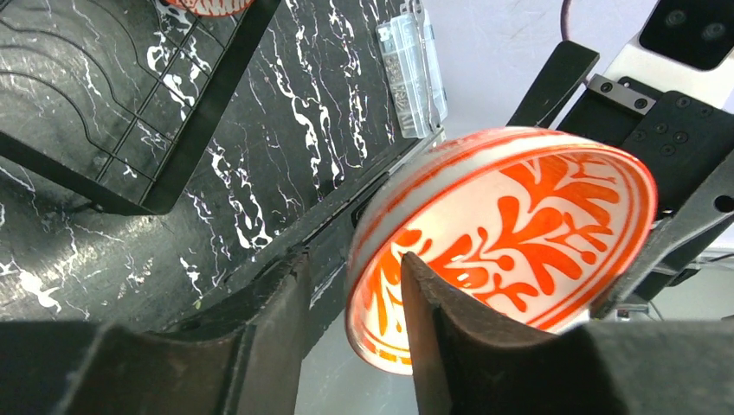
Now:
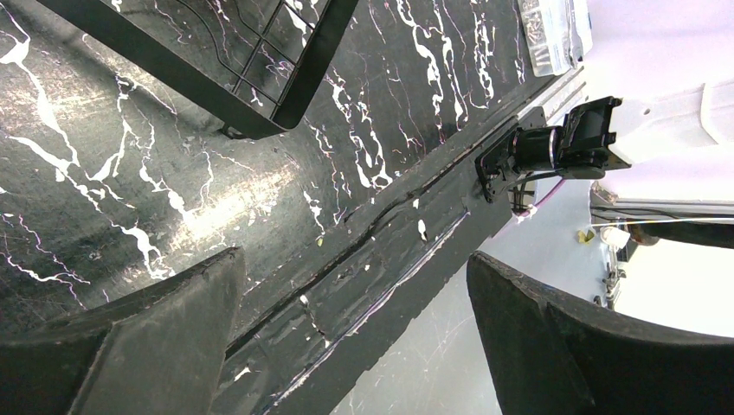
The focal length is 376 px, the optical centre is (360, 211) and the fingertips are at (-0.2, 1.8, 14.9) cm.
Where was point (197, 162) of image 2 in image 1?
[58, 239]
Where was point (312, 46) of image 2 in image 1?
[192, 122]
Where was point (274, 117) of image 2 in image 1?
[149, 193]
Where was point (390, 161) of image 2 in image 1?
[270, 221]
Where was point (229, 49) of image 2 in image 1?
[100, 123]
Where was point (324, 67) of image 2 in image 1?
[204, 142]
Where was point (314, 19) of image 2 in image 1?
[194, 93]
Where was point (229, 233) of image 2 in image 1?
[95, 309]
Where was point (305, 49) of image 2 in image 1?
[184, 124]
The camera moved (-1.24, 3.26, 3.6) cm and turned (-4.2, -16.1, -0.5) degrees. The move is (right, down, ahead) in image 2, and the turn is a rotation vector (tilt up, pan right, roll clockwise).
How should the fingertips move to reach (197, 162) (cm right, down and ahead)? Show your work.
Same point in image 1: (58, 239)
Lens distortion: small
With the camera's turn undone = (58, 239) rotated by (4.2, 16.1, 0.5) degrees = (203, 207)
Disparity in y = 207 - 162 = 45 px
Pixels from centre = 207 - 211 = -4 px
Depth = (focal length * move down - pixels from centre * move ahead) / disparity = (376 * 3.26 - (-4) * 3.6) / 45 = (1225.76 - (-14.4)) / 45 = 1240.16 / 45 = 27.6 cm
Right of the camera = (x - centre x) * depth / focal length = (197 - 360) * 27.6 / 376 = -12.0 cm
Down from the camera = (y - centre y) * depth / focal length = (162 - 211) * 27.6 / 376 = -3.6 cm
Offset = (right, down, depth) - fingertips = (-12.0, -3.6, 27.6) - (-0.2, 1.8, 14.9) = (-11.8, -5.4, 12.7) cm
Between the fingers? no
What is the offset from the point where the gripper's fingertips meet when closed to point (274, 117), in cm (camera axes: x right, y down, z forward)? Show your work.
Same point in image 1: (149, 193)
Lens distortion: small
With the camera's turn undone = (149, 193) rotated by (4.2, 16.1, 0.5) degrees = (271, 167)
Disparity in y = 167 - 117 = 50 px
Pixels from centre = 167 - 211 = -44 px
Depth = (focal length * move down - pixels from centre * move ahead) / disparity = (376 * 3.26 - (-44) * 3.6) / 50 = (1225.76 - (-158.4)) / 50 = 1384.16 / 50 = 27.7 cm
Right of the camera = (x - centre x) * depth / focal length = (274 - 360) * 27.7 / 376 = -6.3 cm
Down from the camera = (y - centre y) * depth / focal length = (117 - 211) * 27.7 / 376 = -6.9 cm
Offset = (right, down, depth) - fingertips = (-6.3, -6.9, 27.7) - (-0.2, 1.8, 14.9) = (-6.1, -8.7, 12.8) cm
Between the fingers? no
